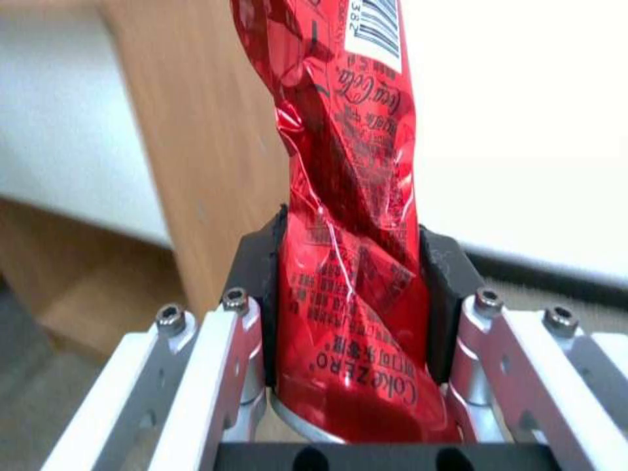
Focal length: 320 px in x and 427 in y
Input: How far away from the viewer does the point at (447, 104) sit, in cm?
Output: 53.7 cm from the camera.
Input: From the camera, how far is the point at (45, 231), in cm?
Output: I'd estimate 53.0 cm.
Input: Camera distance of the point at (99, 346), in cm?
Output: Roughly 50.2 cm.
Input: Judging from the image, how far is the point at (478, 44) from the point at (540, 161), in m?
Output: ~0.181 m
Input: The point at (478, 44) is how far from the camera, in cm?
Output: About 48.2 cm from the camera.
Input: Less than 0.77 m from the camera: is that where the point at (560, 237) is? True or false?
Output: true
